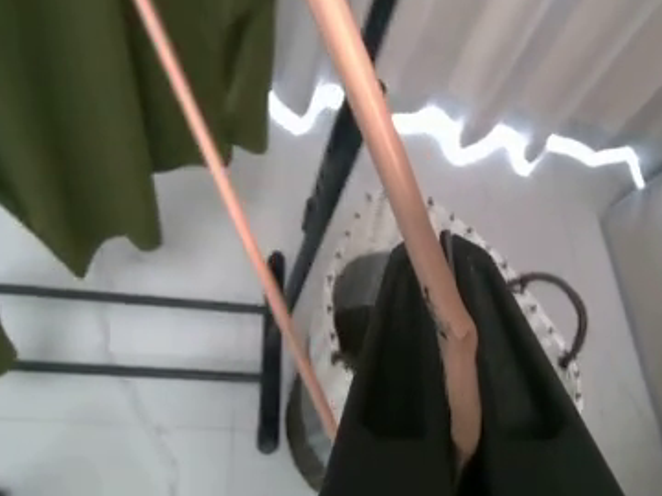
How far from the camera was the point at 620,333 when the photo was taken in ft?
4.705

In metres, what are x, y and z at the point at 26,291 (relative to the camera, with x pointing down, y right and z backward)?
(0.083, -0.572, -1.152)

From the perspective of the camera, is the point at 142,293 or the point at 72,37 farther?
the point at 142,293

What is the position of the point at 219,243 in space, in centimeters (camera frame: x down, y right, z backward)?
(-0.8, -23.8, -129.6)

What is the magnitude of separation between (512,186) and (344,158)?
3.520ft

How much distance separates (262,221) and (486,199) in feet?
2.003

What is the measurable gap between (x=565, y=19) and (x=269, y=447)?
1.072m

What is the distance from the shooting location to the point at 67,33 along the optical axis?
1.665ft

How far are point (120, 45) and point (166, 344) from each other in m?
0.737

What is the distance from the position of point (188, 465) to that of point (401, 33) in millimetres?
991

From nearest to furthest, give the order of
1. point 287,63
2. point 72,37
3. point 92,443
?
point 72,37 < point 92,443 < point 287,63

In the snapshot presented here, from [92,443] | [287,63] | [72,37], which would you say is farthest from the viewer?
[287,63]

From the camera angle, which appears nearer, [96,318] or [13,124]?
[13,124]

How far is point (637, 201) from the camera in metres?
1.521

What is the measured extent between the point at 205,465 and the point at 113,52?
786 millimetres

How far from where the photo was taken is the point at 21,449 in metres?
1.026

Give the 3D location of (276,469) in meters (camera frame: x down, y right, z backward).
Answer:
(0.417, -0.101, -1.097)

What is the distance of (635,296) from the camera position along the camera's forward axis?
146.0cm

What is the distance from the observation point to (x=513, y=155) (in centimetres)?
162.9

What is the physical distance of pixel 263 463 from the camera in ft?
3.603

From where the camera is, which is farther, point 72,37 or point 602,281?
point 602,281

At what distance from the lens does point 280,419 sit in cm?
113.6

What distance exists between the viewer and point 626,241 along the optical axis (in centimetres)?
152.6
